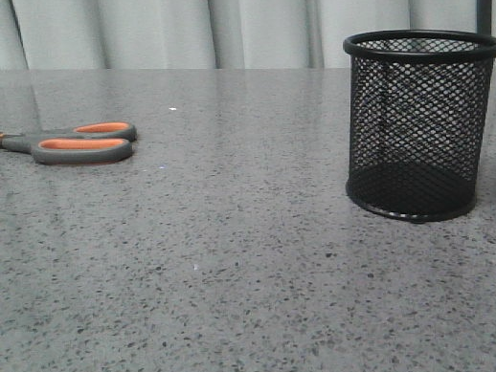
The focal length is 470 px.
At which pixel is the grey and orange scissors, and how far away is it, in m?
(86, 143), 0.371 m
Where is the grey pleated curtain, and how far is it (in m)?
(59, 9), 0.637 m
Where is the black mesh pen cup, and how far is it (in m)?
(418, 119), 0.249 m
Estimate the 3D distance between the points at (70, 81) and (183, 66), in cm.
15.8
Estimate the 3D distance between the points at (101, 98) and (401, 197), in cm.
56.5
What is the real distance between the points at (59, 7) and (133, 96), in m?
0.153
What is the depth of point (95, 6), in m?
0.659
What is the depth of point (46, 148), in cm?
36.5
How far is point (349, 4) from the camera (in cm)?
64.1
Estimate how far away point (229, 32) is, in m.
0.698
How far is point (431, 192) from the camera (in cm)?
26.3
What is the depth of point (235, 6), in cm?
67.8
